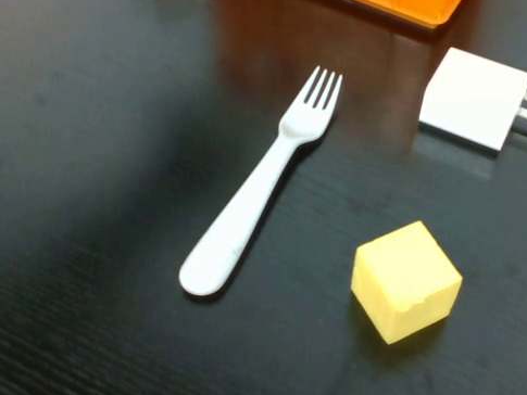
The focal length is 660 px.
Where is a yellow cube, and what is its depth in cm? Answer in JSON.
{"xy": [406, 283], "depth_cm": 28.6}
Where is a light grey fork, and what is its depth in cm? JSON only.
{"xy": [206, 269], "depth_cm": 31.5}
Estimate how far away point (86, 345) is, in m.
0.296
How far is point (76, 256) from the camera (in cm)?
32.4
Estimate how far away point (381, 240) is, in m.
0.298
